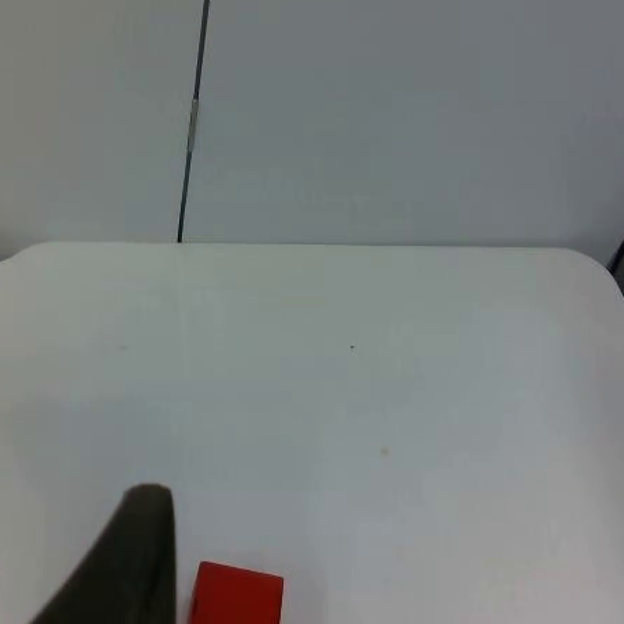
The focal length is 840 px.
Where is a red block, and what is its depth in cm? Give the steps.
Pixel: (238, 595)
Endpoints: (193, 591), (281, 601)
Apparent size = sqrt((281 - 193)**2 + (601 - 591)**2) = 89 px
True size ~ 4.8 cm
Depth = focal length * true size / apparent size = 840 * 4.8 / 89 = 45.3 cm
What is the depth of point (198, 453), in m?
0.58
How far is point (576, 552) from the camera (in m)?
0.56
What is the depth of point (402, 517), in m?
0.56
